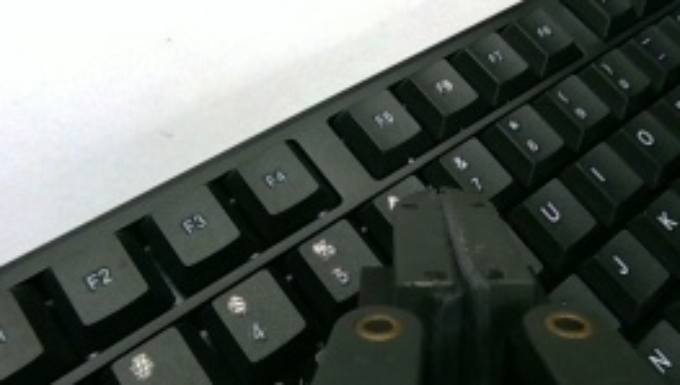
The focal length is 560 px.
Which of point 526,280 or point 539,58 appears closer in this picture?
point 526,280

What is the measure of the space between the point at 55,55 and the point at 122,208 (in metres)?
0.069

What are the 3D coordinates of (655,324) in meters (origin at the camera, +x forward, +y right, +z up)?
(0.113, 0.067, -0.028)

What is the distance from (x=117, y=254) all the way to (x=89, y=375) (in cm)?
2.2

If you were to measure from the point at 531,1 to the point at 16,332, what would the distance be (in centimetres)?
14.8

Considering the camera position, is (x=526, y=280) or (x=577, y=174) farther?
(x=577, y=174)

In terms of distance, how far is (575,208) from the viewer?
12.3 cm

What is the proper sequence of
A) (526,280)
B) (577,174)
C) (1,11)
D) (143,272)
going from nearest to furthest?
1. (526,280)
2. (143,272)
3. (577,174)
4. (1,11)

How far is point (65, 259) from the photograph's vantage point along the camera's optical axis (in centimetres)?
10.7

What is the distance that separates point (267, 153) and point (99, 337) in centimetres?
4.7

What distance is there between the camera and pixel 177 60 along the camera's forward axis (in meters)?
0.162

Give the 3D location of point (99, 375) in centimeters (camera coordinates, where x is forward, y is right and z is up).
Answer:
(10.1, -4.1, -3.2)

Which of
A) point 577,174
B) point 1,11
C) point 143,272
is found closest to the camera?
point 143,272

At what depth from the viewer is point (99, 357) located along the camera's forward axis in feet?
0.332

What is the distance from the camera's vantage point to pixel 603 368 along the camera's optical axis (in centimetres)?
5.7

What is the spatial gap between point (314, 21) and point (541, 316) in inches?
5.17

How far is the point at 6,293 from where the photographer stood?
0.103 m

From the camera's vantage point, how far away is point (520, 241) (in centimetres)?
11.8

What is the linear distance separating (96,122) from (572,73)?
4.93 inches

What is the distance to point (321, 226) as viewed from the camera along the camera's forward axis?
118 millimetres

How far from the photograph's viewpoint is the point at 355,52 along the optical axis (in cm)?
17.0

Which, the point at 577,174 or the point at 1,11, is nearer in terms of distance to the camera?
the point at 577,174

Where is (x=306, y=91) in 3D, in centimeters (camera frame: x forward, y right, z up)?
(16.0, -0.9, 2.8)
